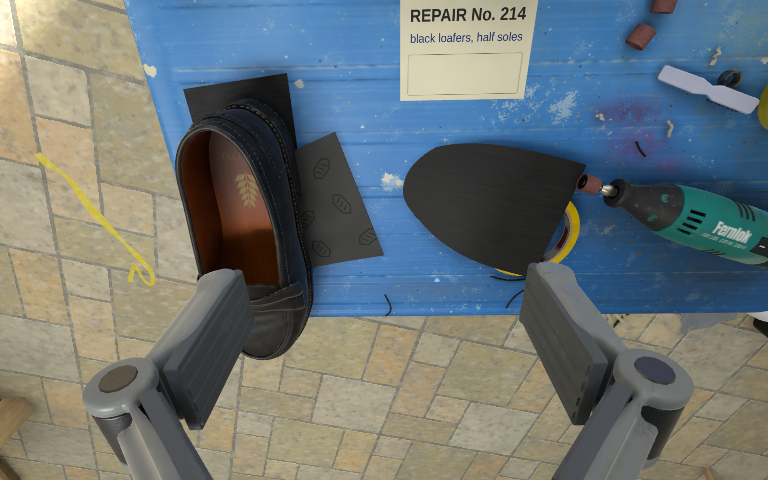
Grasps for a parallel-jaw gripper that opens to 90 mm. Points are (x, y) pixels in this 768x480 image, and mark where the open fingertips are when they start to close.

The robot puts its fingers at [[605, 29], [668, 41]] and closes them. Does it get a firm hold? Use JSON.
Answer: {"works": true}

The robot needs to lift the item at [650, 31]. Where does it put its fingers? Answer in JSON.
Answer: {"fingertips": [[618, 24], [655, 49]]}

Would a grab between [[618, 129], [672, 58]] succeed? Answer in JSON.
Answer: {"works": false, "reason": "slips"}

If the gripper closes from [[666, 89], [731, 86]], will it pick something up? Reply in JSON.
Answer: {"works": false, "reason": "too_narrow"}

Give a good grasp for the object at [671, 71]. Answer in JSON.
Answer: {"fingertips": [[685, 109], [716, 65]]}

